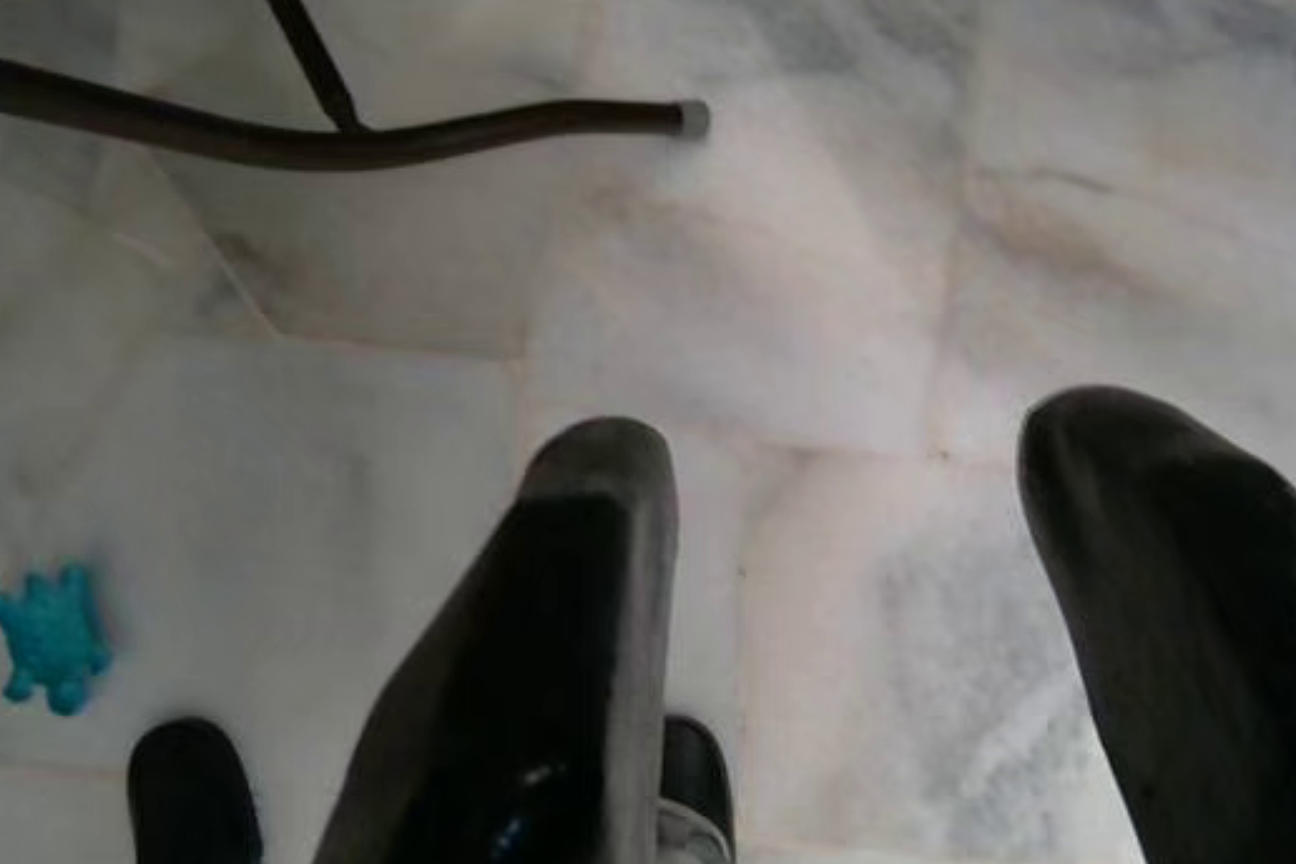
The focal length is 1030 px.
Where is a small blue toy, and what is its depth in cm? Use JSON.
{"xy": [54, 624], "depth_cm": 63.0}
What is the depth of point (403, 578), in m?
0.657
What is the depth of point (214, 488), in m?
0.663
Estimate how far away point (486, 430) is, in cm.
67.2
